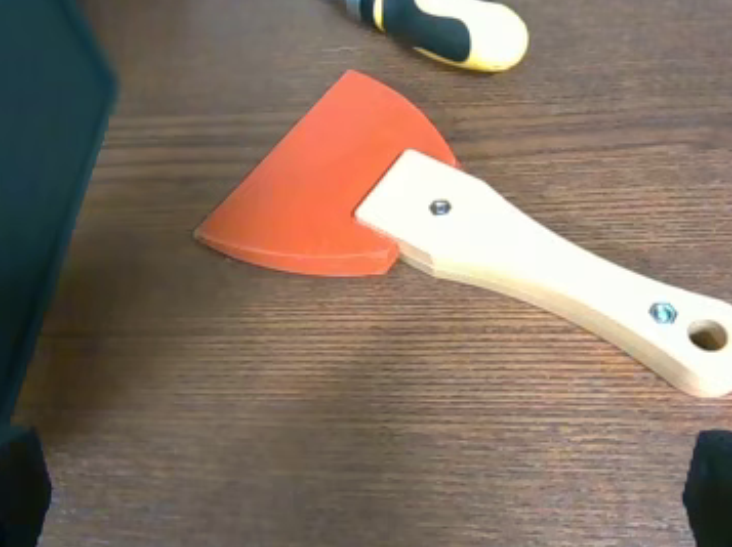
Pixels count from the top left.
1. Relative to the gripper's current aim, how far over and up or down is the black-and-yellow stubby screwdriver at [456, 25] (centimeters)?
Right by 3.4 cm; up by 3.2 cm.
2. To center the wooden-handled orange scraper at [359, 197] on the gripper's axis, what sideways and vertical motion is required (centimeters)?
Left by 0.3 cm; down by 2.1 cm.
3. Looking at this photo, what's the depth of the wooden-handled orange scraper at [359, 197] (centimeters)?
23.7 cm.
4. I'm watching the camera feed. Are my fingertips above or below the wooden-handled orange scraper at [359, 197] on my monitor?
Below.
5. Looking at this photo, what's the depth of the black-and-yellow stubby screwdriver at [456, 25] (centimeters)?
26.1 cm.
